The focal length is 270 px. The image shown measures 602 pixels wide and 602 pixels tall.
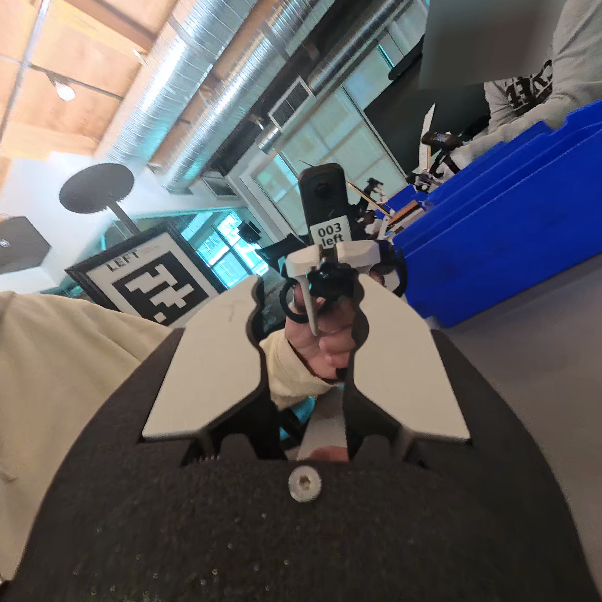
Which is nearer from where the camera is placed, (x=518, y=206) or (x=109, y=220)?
(x=518, y=206)

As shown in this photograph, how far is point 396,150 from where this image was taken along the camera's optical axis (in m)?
3.28

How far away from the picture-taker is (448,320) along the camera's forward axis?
30.5cm

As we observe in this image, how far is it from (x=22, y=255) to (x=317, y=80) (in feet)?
14.04

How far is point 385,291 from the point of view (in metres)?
0.11

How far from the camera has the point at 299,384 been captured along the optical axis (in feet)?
1.16

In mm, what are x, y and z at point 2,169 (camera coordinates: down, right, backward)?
(-1333, -2990, -2802)

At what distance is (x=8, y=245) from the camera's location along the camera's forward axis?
293.7 centimetres

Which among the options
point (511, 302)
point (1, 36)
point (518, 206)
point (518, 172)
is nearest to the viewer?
point (518, 206)

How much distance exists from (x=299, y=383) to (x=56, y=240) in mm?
3915

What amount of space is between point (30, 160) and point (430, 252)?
13.105 ft

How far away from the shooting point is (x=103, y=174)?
5.010 ft

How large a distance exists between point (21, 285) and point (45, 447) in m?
3.96

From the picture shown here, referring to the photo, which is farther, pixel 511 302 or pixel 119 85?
pixel 119 85

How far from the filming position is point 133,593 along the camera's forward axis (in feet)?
0.13

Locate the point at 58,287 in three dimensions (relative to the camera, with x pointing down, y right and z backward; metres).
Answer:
(-0.165, -2.900, -3.357)

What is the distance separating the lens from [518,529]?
1.83 inches

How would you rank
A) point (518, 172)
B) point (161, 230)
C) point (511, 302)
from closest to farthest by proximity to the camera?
point (511, 302) < point (518, 172) < point (161, 230)

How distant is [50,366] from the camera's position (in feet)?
1.06

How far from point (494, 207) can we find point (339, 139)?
533.6 centimetres

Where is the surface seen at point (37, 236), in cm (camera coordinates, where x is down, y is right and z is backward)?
(-72.5, -289.7, -307.6)

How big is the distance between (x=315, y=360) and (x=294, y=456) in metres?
0.25

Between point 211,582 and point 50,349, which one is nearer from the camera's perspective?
point 211,582
